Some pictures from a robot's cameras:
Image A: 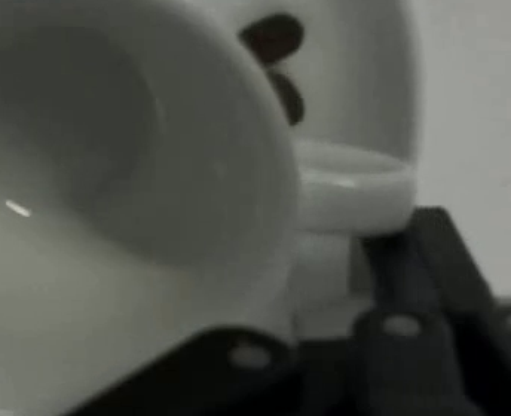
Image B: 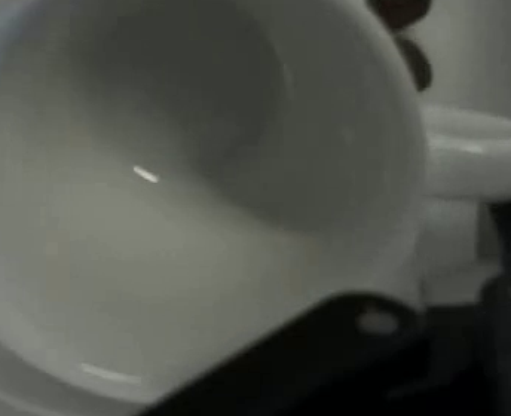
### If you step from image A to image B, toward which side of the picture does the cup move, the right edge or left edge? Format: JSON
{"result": "right edge"}

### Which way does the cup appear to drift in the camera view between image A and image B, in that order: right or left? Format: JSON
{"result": "right"}

